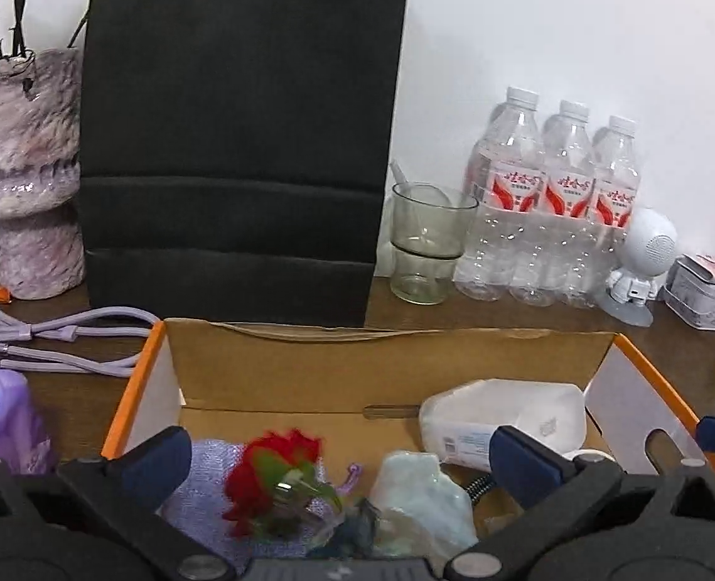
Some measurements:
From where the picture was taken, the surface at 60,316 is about 14.4 inches away.
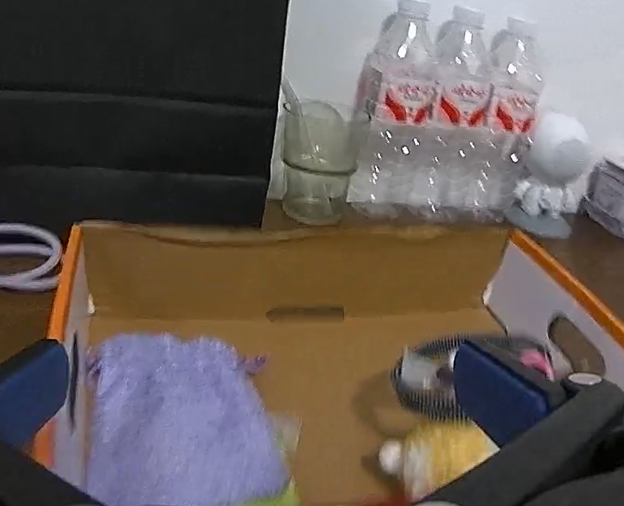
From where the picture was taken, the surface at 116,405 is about 12.3 inches away.
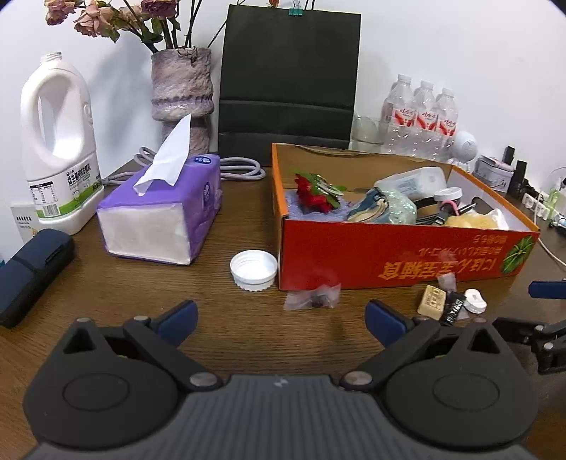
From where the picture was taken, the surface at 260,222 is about 12.4 inches away.
